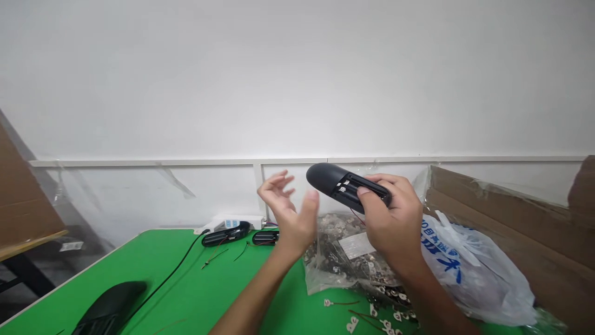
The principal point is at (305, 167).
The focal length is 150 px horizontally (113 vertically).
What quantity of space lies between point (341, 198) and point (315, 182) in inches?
1.98

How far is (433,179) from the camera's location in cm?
51.0

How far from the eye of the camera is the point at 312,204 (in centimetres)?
18.5

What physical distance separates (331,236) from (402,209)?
0.323 m

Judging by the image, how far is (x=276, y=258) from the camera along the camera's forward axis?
213 mm

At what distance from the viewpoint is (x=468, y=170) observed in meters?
0.505

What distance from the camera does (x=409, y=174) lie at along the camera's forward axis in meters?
0.532

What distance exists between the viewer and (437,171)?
0.478 metres

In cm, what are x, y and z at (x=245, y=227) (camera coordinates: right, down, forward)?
(-20.1, 26.9, 49.1)

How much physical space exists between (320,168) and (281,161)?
0.260 metres

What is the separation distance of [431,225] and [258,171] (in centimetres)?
52.1

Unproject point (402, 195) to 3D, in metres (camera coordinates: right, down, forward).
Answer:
(0.116, 0.046, 0.175)

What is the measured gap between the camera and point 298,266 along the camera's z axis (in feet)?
1.266

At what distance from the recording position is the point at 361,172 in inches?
19.87

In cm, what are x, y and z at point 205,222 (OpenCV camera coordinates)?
(-39.8, 29.1, 57.8)

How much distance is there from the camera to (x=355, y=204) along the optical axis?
0.190m
